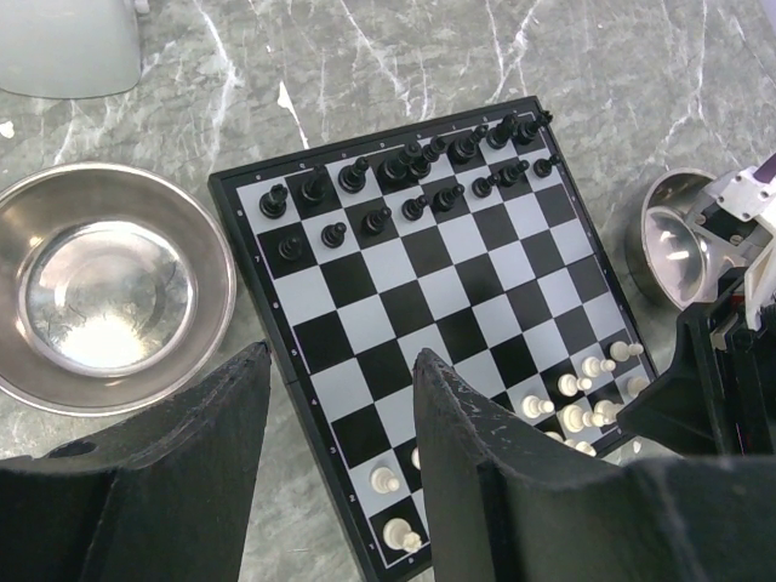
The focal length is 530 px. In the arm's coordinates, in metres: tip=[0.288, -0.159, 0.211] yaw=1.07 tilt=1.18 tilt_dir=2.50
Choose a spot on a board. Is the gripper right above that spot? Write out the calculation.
Board: pixel (479, 281)
Going straight down, the gripper lands at: (251, 397)
Error right in the image ≈ 0.157 m
Error up in the image ≈ 0.088 m
Image right, in the arm's axes = (cos(yaw), sin(yaw)) = (cos(1.07), sin(1.07)) = (0.480, 0.877)
Image up, in the arm's axes = (-sin(yaw), cos(yaw)) = (-0.877, 0.480)
Move = error right × image right + error up × image up = 0.157 × (0.480, 0.877) + 0.088 × (-0.877, 0.480) = (-0.002, 0.180) m
New position = tip + move = (0.288, -0.159) + (-0.002, 0.180) = (0.286, 0.021) m
Distance to move = √((-0.002)² + 0.180²) = 0.180 m
Lined up (within 0.02 m)? 0.180 ≥ 0.02, so no
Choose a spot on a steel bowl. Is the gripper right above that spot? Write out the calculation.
Steel bowl: pixel (93, 267)
Going straight down, the gripper lands at: (251, 397)
Error right in the image ≈ -0.098 m
Error up in the image ≈ 0.073 m
Image right, in the arm's axes = (cos(yaw), sin(yaw)) = (cos(1.07), sin(1.07)) = (0.480, 0.877)
Image up, in the arm's axes = (-sin(yaw), cos(yaw)) = (-0.877, 0.480)
Move = error right × image right + error up × image up = -0.098 × (0.480, 0.877) + 0.073 × (-0.877, 0.480) = (-0.111, -0.051) m
New position = tip + move = (0.288, -0.159) + (-0.111, -0.051) = (0.177, -0.210) m
Distance to move = √((-0.111)² + (-0.051)²) = 0.122 m
Lined up (within 0.02 m)? 0.122 ≥ 0.02, so no
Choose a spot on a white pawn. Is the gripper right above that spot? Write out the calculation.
White pawn: pixel (536, 406)
Going straight down, the gripper lands at: (251, 397)
Error right in the image ≈ 0.198 m
Error up in the image ≈ 0.000 m
Image right, in the arm's axes = (cos(yaw), sin(yaw)) = (cos(1.07), sin(1.07)) = (0.480, 0.877)
Image up, in the arm's axes = (-sin(yaw), cos(yaw)) = (-0.877, 0.480)
Move = error right × image right + error up × image up = 0.198 × (0.480, 0.877) + 0.000 × (-0.877, 0.480) = (0.095, 0.174) m
New position = tip + move = (0.288, -0.159) + (0.095, 0.174) = (0.383, 0.015) m
Distance to move = √(0.095² + 0.174²) = 0.198 m
Lined up (within 0.02 m)? 0.198 ≥ 0.02, so no
